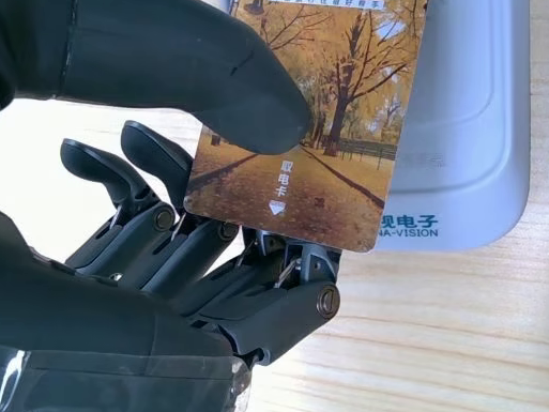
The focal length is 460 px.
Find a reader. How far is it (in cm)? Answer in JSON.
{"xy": [478, 100], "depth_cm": 12.4}
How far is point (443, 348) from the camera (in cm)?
17.4
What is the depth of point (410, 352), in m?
0.18
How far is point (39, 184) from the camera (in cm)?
23.2
